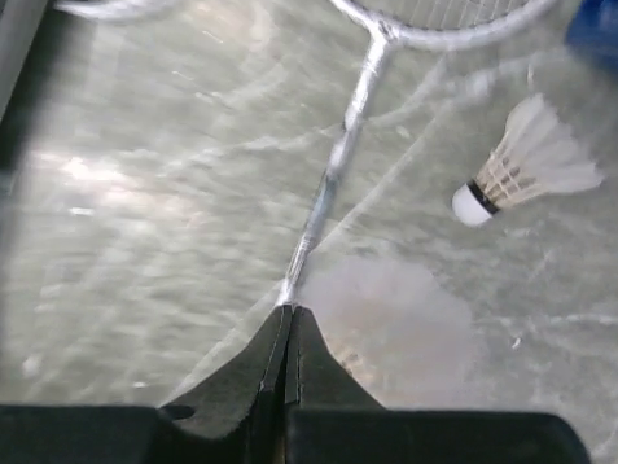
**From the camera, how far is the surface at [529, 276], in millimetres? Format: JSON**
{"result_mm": 356}

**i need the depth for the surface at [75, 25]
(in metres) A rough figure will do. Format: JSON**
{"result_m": 0.33}

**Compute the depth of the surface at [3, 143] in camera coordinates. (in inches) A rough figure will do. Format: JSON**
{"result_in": 13}

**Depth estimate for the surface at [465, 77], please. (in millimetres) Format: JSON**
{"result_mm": 323}

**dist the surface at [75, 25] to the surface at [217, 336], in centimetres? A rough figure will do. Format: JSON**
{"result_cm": 23}

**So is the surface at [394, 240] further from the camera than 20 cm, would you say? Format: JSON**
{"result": true}

